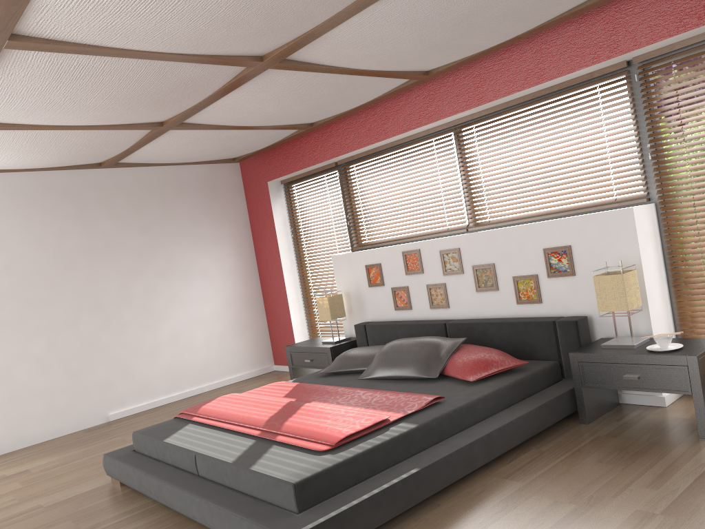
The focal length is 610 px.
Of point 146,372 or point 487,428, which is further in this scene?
point 146,372

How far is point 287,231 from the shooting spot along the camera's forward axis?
22.1 ft

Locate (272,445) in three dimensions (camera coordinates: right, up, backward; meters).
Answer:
(-0.41, -0.93, -3.12)

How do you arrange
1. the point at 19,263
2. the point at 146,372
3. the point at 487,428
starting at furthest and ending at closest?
the point at 146,372
the point at 19,263
the point at 487,428

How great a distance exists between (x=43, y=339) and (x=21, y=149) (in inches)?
76.1

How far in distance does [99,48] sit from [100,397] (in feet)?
12.8

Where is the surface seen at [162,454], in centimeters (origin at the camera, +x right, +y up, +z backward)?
(-111, -112, -358)

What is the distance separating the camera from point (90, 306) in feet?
19.0

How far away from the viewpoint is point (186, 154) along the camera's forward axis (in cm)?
551

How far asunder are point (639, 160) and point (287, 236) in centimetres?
386

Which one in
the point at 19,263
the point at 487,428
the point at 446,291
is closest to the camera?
the point at 487,428

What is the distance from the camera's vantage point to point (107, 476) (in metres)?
4.11

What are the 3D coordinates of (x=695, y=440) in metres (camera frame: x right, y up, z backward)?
(1.72, -0.88, -3.06)

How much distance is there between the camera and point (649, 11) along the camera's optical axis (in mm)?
3479

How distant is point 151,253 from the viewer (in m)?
6.23

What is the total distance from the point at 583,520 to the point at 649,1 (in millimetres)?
2821

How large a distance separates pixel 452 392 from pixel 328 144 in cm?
300

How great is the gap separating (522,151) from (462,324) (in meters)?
1.34

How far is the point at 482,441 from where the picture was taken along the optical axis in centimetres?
308

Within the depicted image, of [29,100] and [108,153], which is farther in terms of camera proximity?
[108,153]

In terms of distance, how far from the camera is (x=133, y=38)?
2.79 metres

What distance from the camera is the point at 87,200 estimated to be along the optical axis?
5.87 meters

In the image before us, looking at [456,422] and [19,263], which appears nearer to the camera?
[456,422]
